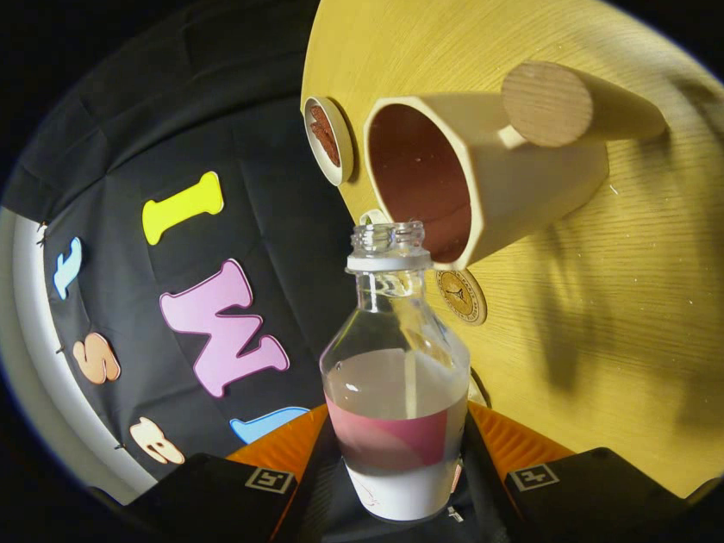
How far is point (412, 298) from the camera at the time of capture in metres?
0.103

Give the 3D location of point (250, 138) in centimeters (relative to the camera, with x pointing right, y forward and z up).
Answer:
(-36.7, 74.9, 48.1)

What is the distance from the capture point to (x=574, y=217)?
158 mm

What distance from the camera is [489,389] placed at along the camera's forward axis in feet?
1.317

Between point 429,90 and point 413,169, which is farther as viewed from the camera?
point 429,90

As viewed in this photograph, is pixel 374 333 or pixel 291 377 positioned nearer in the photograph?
pixel 374 333

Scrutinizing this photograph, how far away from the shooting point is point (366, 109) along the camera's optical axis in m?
0.349

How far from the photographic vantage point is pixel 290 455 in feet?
0.286

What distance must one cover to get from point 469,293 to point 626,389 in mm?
225

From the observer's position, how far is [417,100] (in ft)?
0.249

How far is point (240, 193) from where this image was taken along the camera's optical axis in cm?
72.4

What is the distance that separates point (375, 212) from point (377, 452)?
1.498 feet

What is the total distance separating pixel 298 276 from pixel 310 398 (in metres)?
0.373

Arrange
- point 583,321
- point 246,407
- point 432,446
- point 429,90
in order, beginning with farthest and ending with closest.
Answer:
point 246,407
point 429,90
point 583,321
point 432,446

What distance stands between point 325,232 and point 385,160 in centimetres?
61.3

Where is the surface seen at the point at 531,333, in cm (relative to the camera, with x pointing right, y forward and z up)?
(18.2, 25.9, -7.5)

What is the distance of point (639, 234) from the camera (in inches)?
4.40

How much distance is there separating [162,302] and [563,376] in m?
0.896

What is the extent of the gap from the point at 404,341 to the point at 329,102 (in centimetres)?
48.9

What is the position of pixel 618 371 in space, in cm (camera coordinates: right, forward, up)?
(21.5, 15.0, -9.5)

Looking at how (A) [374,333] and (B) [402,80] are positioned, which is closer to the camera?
(A) [374,333]

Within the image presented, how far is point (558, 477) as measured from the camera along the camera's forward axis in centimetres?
4.7

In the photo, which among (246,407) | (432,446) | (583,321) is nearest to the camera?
(432,446)
